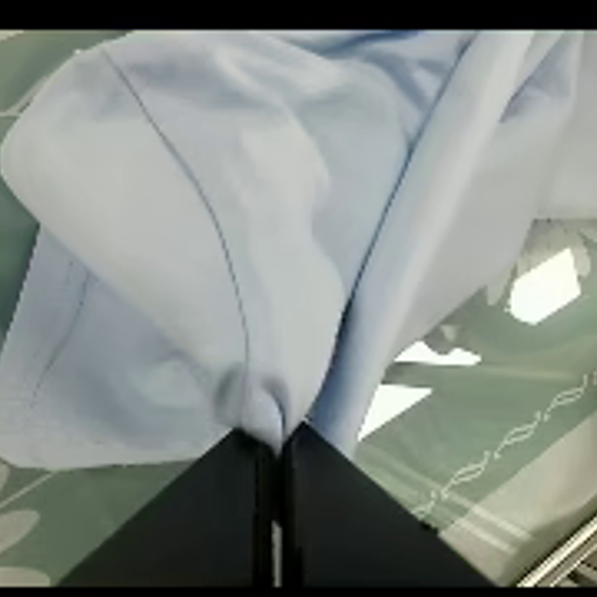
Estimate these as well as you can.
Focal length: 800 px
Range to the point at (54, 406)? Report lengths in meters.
Roughly 0.264 m.
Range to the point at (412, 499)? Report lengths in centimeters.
Roughly 36.3 cm.
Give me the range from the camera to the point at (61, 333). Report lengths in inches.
Roughly 10.3 in.
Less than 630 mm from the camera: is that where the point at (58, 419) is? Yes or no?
Yes.
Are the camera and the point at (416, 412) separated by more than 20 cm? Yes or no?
Yes.
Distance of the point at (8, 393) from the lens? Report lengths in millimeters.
Roughly 262 mm.
